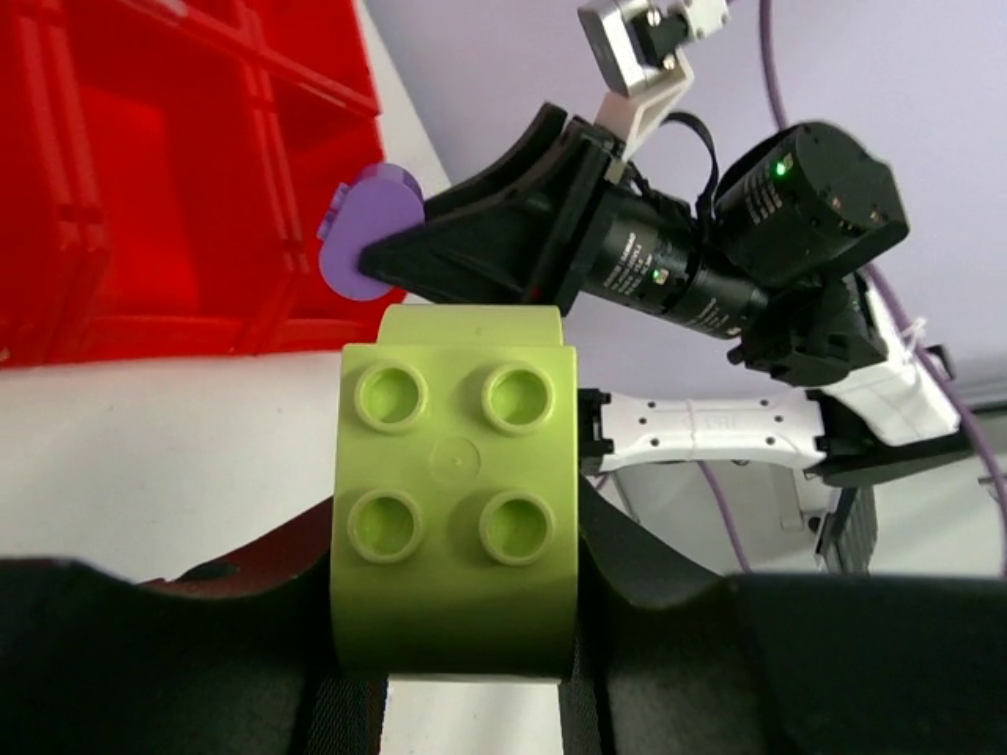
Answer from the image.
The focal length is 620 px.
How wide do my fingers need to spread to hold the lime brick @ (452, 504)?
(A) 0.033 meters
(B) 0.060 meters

(A)

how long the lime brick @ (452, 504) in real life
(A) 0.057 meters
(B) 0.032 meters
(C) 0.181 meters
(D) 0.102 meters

(A)

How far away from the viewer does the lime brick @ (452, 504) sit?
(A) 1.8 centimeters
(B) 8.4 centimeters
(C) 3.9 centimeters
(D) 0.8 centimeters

(B)

